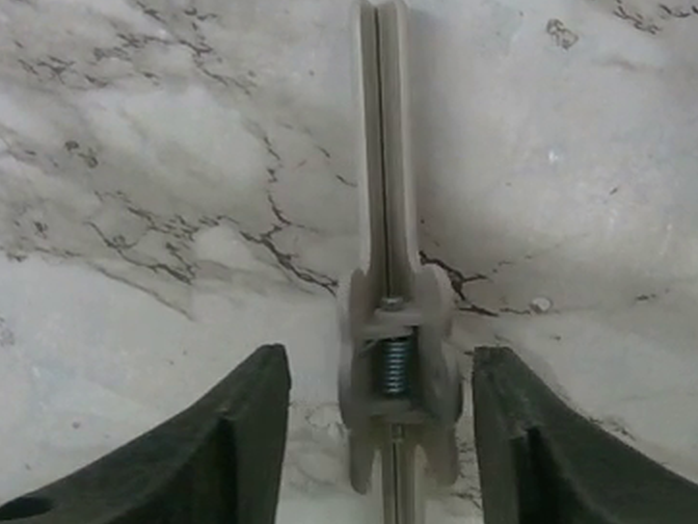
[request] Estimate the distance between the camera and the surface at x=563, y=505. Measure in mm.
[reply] Close to 71 mm.
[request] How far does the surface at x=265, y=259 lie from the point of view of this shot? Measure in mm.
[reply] The depth is 183 mm.
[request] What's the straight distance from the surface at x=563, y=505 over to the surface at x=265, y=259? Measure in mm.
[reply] I'd say 121 mm.
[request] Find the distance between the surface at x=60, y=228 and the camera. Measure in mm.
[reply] Estimated at 186 mm.
